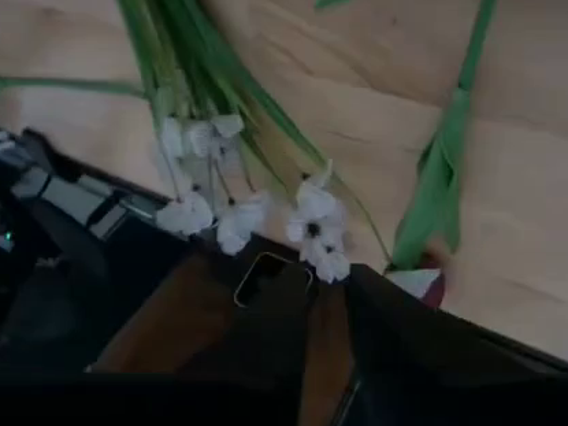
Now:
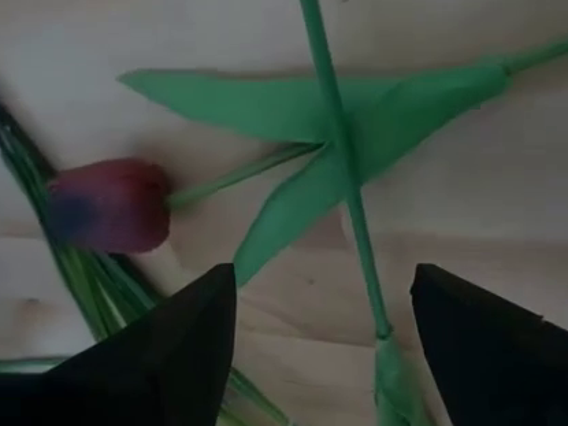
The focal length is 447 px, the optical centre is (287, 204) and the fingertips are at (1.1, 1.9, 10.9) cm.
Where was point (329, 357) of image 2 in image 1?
[385, 112]
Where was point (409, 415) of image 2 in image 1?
[454, 165]
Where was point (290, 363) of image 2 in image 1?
[341, 113]
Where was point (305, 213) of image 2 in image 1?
out of view
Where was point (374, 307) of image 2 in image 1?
[469, 53]
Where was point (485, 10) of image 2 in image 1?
out of view
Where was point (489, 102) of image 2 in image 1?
out of view
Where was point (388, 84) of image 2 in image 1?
out of view
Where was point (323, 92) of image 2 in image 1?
out of view
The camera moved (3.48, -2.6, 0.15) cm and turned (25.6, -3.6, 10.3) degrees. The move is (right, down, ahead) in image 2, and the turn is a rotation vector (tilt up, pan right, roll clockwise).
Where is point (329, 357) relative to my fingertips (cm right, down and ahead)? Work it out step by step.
Same point in image 1: (385, 112)
Lens distortion: small
With the camera's turn undone = (385, 112) rotated by (-25.6, 3.6, -10.3) degrees = (415, 295)
Disparity in x = 415 - 329 = 86 px
Pixels from centre = 415 - 287 = 128 px
Depth = (focal length * move right - pixels from centre * move ahead) / disparity = (447 * 3.48 - 128 * 0.15) / 86 = (1555.56 - 19.2) / 86 = 1536.36 / 86 = 17.9 cm
Right of the camera = (x - centre x) * depth / focal length = (329 - 287) * 17.9 / 447 = 1.7 cm
Down from the camera = (y - centre y) * depth / focal length = (357 - 204) * 17.9 / 447 = 6.1 cm
From the fingertips = (right, down, depth) - fingertips = (1.7, 6.1, 17.9) - (1.1, 1.9, 10.9) = (0.6, 4.2, 7.0) cm
Between the fingers? no
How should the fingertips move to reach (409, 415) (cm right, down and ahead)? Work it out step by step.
Same point in image 1: (454, 165)
Lens distortion: small
With the camera's turn undone = (454, 165) rotated by (-25.6, 3.6, -10.3) degrees = (505, 337)
Disparity in x = 505 - 409 = 96 px
Pixels from centre = 505 - 287 = 218 px
Depth = (focal length * move right - pixels from centre * move ahead) / disparity = (447 * 3.48 - 218 * 0.15) / 96 = (1555.56 - 32.7) / 96 = 1522.86 / 96 = 15.9 cm
Right of the camera = (x - centre x) * depth / focal length = (409 - 287) * 15.9 / 447 = 4.3 cm
Down from the camera = (y - centre y) * depth / focal length = (415 - 204) * 15.9 / 447 = 7.5 cm
From the fingertips = (right, down, depth) - fingertips = (4.3, 7.5, 15.9) - (1.1, 1.9, 10.9) = (3.2, 5.6, 5.0) cm
Between the fingers? no
